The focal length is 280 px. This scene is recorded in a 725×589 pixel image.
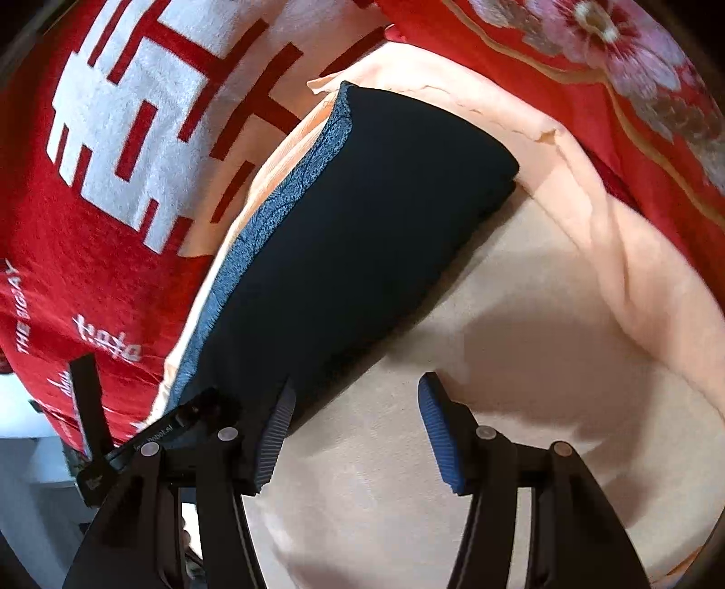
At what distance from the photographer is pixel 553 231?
0.099m

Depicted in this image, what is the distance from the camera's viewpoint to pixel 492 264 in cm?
11.7

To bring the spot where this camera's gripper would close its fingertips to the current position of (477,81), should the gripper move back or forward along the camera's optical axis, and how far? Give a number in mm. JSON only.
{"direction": "back", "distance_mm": 26}

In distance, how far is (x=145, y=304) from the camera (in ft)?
0.910

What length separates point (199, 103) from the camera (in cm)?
13.4

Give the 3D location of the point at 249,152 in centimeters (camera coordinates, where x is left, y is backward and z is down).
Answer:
(9.3, -19.4, -12.5)

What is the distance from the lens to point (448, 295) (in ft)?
0.420

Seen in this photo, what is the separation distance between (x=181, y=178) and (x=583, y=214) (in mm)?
263

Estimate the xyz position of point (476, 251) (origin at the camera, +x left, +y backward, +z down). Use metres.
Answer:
(-0.053, -0.120, -0.024)

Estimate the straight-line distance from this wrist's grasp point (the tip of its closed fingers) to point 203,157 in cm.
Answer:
20.2

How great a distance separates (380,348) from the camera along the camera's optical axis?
14.9 centimetres

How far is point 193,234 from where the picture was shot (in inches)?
9.02

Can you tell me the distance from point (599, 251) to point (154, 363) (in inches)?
22.58

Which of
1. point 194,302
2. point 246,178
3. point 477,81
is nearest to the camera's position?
point 477,81

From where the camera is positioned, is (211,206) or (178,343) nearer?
(211,206)

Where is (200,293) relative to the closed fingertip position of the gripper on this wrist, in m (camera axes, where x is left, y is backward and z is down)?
(0.194, -0.165, -0.048)

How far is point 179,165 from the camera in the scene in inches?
6.55

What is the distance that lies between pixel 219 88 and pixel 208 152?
0.055 m

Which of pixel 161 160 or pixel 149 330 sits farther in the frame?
pixel 149 330

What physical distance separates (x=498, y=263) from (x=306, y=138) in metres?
0.161

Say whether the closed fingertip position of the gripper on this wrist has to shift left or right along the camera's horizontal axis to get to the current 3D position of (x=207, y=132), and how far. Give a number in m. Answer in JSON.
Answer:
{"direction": "left", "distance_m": 0.116}

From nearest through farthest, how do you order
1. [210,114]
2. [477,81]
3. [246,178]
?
1. [477,81]
2. [210,114]
3. [246,178]

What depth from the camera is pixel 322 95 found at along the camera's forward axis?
0.178 meters

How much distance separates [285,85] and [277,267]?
142 mm

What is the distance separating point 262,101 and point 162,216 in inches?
5.25

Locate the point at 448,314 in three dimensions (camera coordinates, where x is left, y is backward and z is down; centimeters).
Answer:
(-4.1, -12.9, 0.5)
